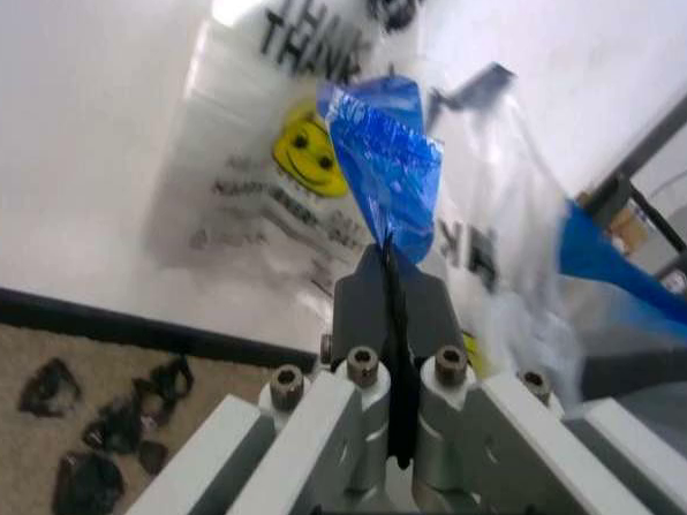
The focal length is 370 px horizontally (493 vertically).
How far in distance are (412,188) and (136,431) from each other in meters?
0.543

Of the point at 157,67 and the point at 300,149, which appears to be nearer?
the point at 157,67

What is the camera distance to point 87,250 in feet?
1.572

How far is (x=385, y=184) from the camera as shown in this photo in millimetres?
142

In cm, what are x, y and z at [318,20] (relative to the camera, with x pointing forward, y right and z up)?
(35.4, -2.3, 16.7)

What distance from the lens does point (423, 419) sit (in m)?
0.087

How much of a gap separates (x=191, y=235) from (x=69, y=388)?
255 mm

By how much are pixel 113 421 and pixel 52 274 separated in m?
0.166

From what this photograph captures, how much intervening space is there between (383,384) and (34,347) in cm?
60.3

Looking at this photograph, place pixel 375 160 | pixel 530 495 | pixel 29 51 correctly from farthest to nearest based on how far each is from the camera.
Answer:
pixel 29 51 > pixel 375 160 > pixel 530 495

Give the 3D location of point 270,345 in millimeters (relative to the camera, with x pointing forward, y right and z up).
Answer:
(694, -133, -121)

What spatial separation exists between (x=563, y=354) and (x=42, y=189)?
532mm

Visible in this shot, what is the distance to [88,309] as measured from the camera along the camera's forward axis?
0.532 meters

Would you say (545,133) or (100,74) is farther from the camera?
(545,133)

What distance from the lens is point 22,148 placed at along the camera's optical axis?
390 mm

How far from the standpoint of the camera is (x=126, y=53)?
365 millimetres

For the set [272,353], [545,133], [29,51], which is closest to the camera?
[29,51]

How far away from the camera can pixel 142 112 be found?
0.400 metres

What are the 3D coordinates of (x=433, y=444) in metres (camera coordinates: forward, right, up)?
(0.086, 0.021, -0.032)

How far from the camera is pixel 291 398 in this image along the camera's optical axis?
0.085 m

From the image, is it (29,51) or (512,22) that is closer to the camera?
(29,51)

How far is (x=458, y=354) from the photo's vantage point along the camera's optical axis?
0.089 meters

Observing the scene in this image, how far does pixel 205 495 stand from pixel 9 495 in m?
0.535
